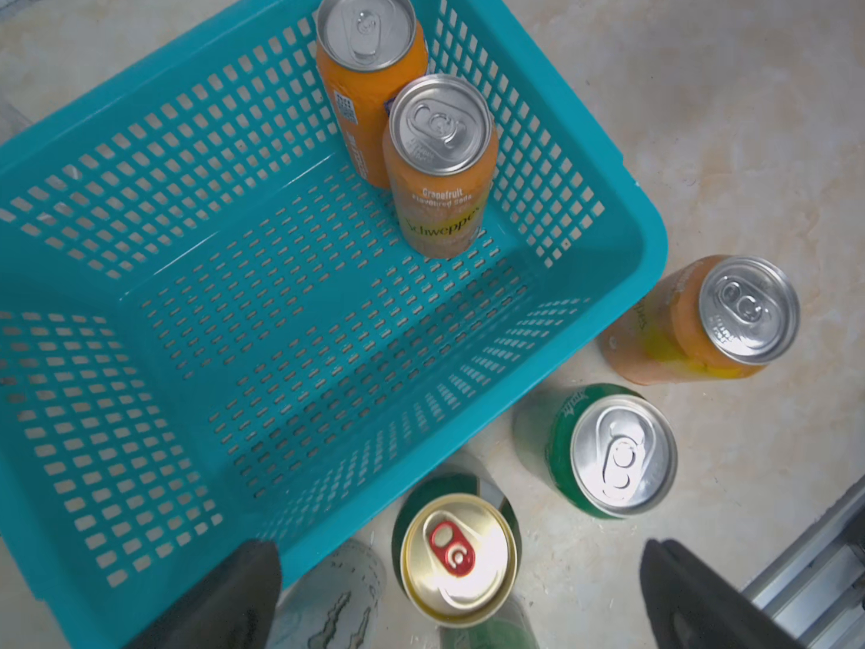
Getting the fingertips onto the basket at x=658, y=239 requires moving 11.4 centimetres to the right, 3.0 centimetres up and 14.9 centimetres forward.
